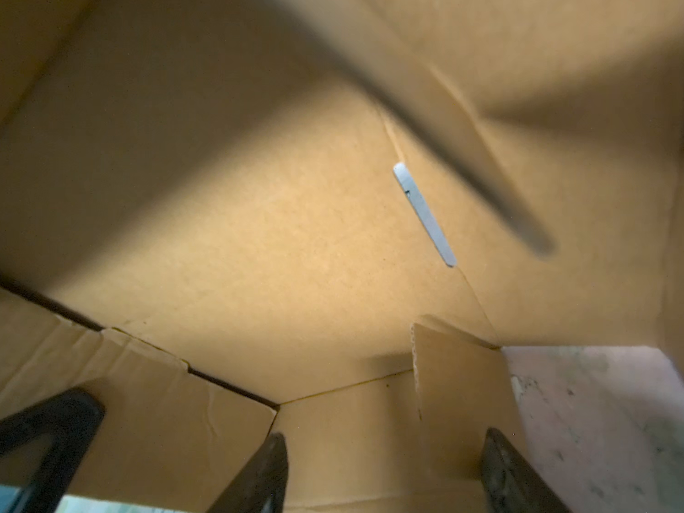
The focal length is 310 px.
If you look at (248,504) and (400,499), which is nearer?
(248,504)

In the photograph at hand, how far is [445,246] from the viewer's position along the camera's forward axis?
0.089 m

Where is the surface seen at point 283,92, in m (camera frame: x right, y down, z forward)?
(-0.011, -0.031, 0.066)

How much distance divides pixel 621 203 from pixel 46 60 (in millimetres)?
128

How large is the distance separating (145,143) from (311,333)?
8.0cm

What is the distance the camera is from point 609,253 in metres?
0.079

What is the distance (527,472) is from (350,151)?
8.3 cm

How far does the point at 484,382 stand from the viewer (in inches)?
4.29

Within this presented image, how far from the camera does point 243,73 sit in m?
0.066

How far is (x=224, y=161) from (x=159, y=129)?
0.014 metres

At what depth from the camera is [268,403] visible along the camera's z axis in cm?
18.1

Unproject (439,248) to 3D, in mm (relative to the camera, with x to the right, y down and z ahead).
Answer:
(30, -2, 90)

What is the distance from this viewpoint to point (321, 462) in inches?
5.91

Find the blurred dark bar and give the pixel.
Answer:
(455, 138)

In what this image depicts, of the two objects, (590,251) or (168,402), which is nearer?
(590,251)

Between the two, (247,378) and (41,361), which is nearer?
(41,361)

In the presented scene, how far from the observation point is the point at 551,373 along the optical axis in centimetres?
11.1

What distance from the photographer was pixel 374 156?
73 mm
